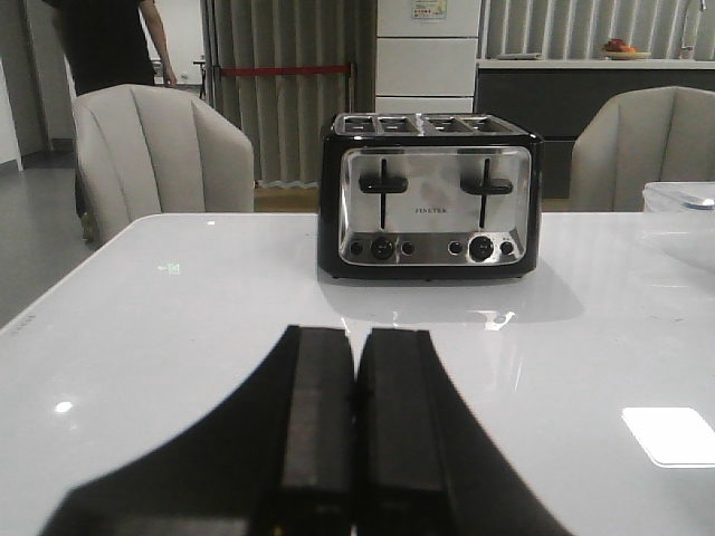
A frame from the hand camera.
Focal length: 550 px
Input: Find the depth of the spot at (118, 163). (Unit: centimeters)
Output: about 140.7cm
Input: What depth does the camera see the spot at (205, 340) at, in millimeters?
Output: about 528mm
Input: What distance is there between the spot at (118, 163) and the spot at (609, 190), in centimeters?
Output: about 140.5cm
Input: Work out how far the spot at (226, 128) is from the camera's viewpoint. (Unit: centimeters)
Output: about 160.4cm
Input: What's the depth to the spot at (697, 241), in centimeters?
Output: about 70.9cm
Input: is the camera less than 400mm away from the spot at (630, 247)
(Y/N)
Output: N
